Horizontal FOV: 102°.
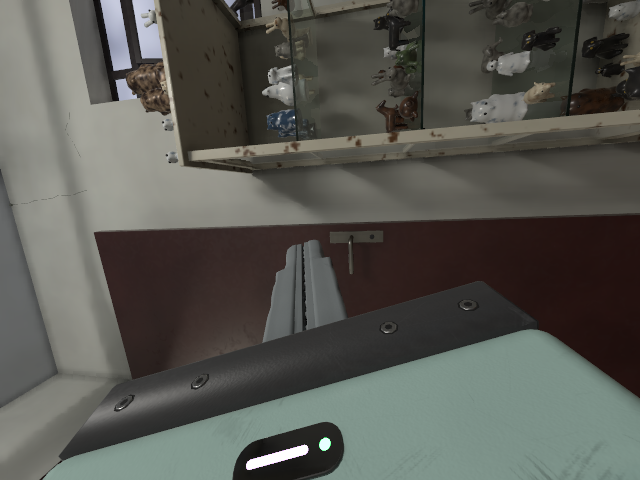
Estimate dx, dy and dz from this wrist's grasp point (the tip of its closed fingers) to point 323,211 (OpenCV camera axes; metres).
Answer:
(0.022, -0.123, 0.820)

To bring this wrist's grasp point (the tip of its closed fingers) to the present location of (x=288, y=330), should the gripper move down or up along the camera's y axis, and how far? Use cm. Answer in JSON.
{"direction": "down", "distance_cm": 2.0}

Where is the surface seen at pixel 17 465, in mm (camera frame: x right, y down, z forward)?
(-1098, 818, 943)

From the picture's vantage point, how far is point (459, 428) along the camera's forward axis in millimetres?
40

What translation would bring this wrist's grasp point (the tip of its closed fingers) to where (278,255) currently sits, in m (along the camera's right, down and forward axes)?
(-0.135, 0.041, 0.714)

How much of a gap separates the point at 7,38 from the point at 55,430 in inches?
65.03

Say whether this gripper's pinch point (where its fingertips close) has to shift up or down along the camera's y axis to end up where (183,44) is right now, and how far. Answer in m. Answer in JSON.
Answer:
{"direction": "up", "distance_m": 0.495}

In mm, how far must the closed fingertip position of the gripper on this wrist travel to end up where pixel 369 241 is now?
665

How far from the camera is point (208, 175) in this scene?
1.058 m

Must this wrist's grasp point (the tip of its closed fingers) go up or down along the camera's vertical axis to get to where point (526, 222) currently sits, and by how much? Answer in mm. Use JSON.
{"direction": "up", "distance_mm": 63}

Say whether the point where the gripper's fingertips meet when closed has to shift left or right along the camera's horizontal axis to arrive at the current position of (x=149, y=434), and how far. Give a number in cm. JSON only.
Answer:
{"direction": "left", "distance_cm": 2.9}

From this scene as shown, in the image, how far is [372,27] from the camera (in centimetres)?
84.3

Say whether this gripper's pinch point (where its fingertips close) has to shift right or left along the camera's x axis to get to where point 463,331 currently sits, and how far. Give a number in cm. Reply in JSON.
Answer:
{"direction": "right", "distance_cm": 4.1}

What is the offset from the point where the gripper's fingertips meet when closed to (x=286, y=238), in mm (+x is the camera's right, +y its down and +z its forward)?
(-105, -18, 694)

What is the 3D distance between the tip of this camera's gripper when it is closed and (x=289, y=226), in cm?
69.2

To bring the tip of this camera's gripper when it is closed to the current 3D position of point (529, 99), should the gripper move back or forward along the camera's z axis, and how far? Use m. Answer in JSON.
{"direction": "forward", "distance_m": 0.382}

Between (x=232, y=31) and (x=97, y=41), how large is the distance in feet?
2.355

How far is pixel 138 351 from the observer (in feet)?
3.664

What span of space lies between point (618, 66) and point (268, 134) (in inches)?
40.37

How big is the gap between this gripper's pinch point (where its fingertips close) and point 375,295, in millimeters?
735
